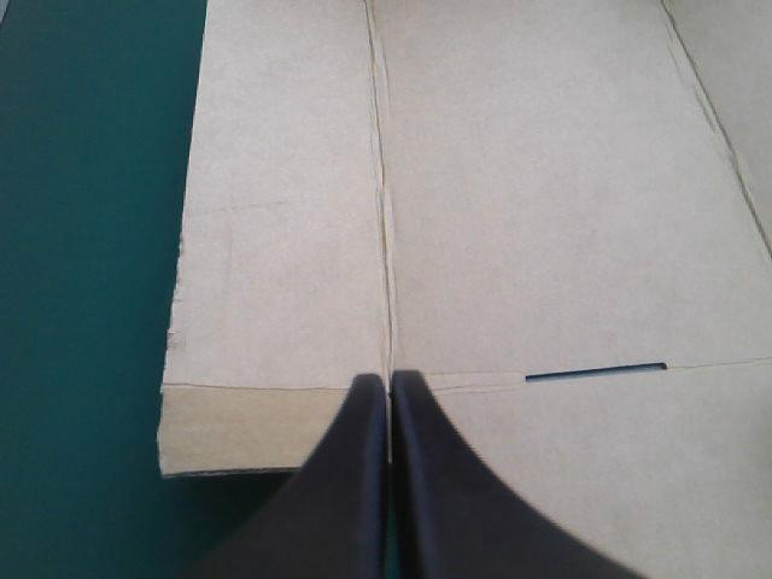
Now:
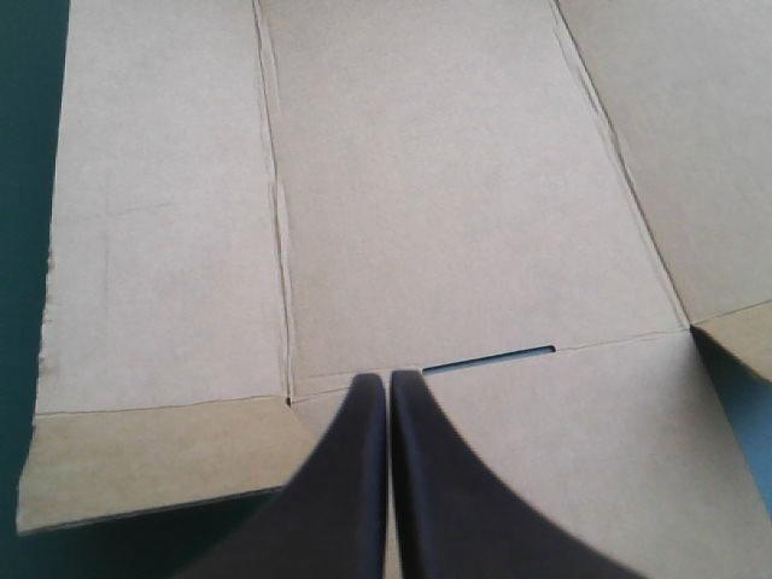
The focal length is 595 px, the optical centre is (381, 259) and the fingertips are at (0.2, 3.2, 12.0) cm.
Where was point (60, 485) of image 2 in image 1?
[194, 441]
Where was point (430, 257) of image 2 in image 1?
[534, 267]
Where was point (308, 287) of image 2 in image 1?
[411, 288]
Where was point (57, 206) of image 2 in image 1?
[189, 198]
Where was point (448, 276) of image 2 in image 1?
[553, 287]
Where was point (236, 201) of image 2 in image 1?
[345, 203]
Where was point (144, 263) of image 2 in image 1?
[262, 255]
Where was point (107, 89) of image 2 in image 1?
[235, 95]
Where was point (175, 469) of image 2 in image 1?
[295, 439]
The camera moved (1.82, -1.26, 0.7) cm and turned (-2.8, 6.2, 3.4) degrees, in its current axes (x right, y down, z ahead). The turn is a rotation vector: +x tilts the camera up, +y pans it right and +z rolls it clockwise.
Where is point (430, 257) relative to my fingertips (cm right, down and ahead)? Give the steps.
Match in image 1: (534, 267)
Lens distortion: small
Without the rotation = (534, 267) rotated by (2.8, -6.2, -3.4) degrees = (466, 231)
Parallax in x = 466 - 430 = 36 px
Pixels from centre = 466 - 381 = 85 px
Depth = (focal length * move right - pixels from centre * move ahead) / parallax = (595 * 1.82 - 85 * 0.7) / 36 = (1082.9 - 59.5) / 36 = 1023.4 / 36 = 28.4 cm
Right of the camera = (x - centre x) * depth / focal length = (430 - 381) * 28.4 / 595 = 2.3 cm
Down from the camera = (y - centre y) * depth / focal length = (257 - 259) * 28.4 / 595 = -0.1 cm
From the fingertips = (right, down, depth) - fingertips = (2.3, -0.1, 28.4) - (0.2, 3.2, 12.0) = (2.1, -3.3, 16.4) cm
Between the fingers? no
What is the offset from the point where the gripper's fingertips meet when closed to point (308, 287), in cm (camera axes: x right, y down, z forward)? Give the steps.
Match in image 1: (411, 288)
Lens distortion: small
Without the rotation = (411, 288) rotated by (2.8, -6.2, -3.4) degrees = (347, 259)
Parallax in x = 347 - 308 = 39 px
Pixels from centre = 347 - 381 = -34 px
Depth = (focal length * move right - pixels from centre * move ahead) / parallax = (595 * 1.82 - (-34) * 0.7) / 39 = (1082.9 - (-23.8)) / 39 = 1106.7 / 39 = 28.4 cm
Right of the camera = (x - centre x) * depth / focal length = (308 - 381) * 28.4 / 595 = -3.5 cm
Down from the camera = (y - centre y) * depth / focal length = (287 - 259) * 28.4 / 595 = 1.3 cm
From the fingertips = (right, down, depth) - fingertips = (-3.5, 1.3, 28.4) - (0.2, 3.2, 12.0) = (-3.7, -1.9, 16.4) cm
Between the fingers? no
